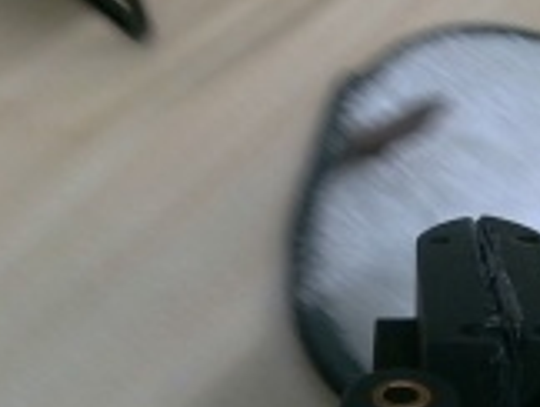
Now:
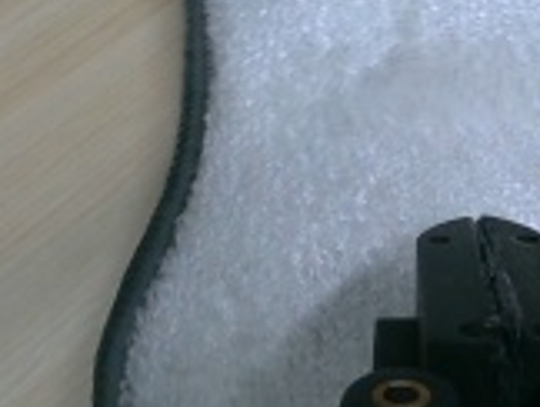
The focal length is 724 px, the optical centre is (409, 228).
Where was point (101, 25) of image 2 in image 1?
[222, 278]
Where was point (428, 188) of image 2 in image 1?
out of view
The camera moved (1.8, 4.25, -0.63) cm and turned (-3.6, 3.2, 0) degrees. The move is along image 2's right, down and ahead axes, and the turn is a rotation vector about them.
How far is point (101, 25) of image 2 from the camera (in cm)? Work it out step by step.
Match in image 1: (222, 278)
Lens distortion: small
With the camera's turn undone = (222, 278) rotated by (3.6, -3.2, 0) degrees = (179, 233)
Disparity in y = 233 - 25 = 208 px
Pixels from centre = 233 - 228 = 5 px
Depth = (focal length * move down - pixels from centre * move ahead) / disparity = (724 * 4.25 - 5 * (-0.63)) / 208 = (3077 - (-3.15)) / 208 = 3080.15 / 208 = 14.8 cm
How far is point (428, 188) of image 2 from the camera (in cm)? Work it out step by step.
Match in image 1: out of view, so can't triangulate
Depth: about 12.6 cm
